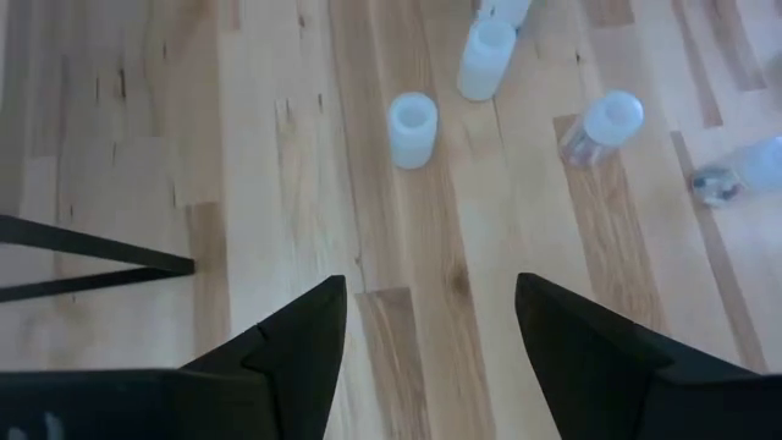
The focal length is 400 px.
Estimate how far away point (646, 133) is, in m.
0.310
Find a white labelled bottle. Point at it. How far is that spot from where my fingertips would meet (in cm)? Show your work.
Where the fingertips would meet: at (431, 293), depth ≈ 11.0 cm
White labelled bottle: at (609, 122), depth ≈ 24.8 cm
Forward = object depth − fingertip depth = 24.8 − 11.0 = 13.8 cm
Right of the fingertips ≈ 12.5 cm
Down from the fingertips ≈ -8.3 cm
Straight-line distance = √(forward² + right² + down²) = √(13.8² + 12.5² + (-8.3)²) = 20.4 cm
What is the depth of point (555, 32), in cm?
33.0
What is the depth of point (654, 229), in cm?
29.4
